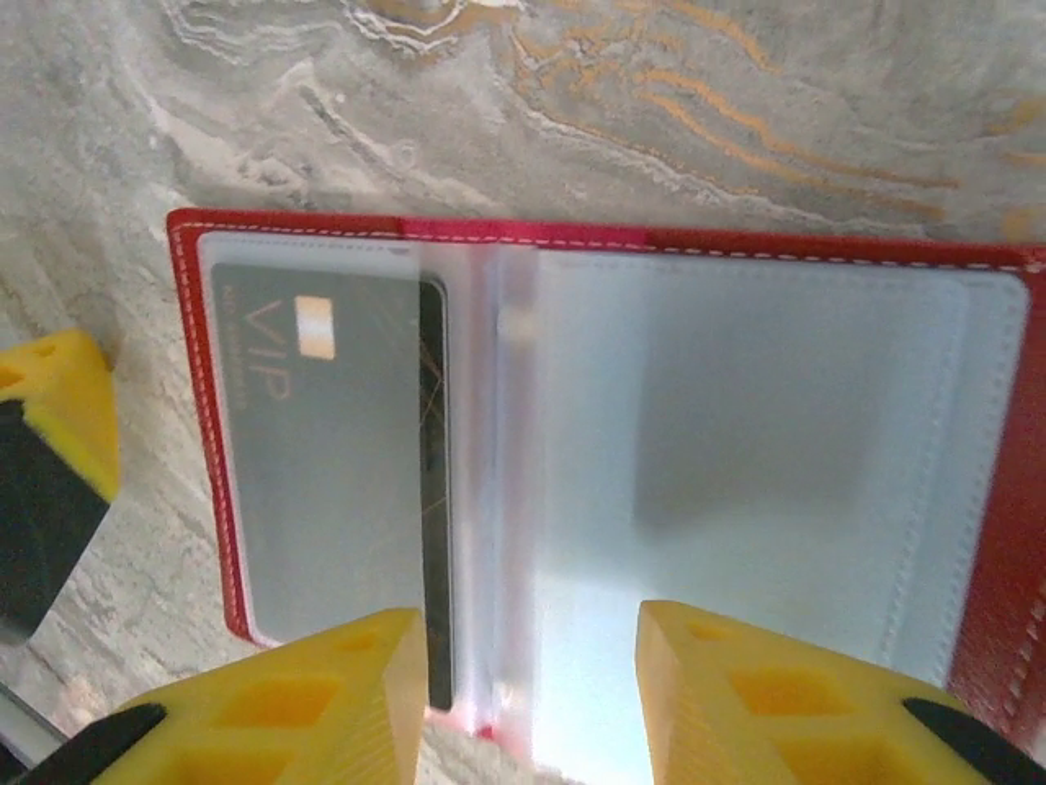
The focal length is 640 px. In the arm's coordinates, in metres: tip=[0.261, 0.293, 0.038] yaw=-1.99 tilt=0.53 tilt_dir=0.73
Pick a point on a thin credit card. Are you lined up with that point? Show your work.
Thin credit card: pixel (329, 355)
Going straight down, the gripper lands at: (587, 570)
Gap right in the image ~ -0.050 m
Gap up in the image ~ 0.036 m
Image right, in the arm's axes = (cos(yaw), sin(yaw)) = (cos(-1.99), sin(-1.99)) = (-0.407, -0.913)
Image up, in the arm's axes = (-sin(yaw), cos(yaw)) = (0.913, -0.407)
Move = gap right * image right + gap up * image up = -0.050 * (-0.407, -0.913) + 0.036 * (0.913, -0.407) = (0.053, 0.031) m
Goal = tip + move = (0.261, 0.293) + (0.053, 0.031) = (0.314, 0.324) m
Length of the move = sqrt(0.053**2 + 0.031**2) = 0.061 m
Lined up (within 0.02 m)? 0.061 >= 0.02, so no
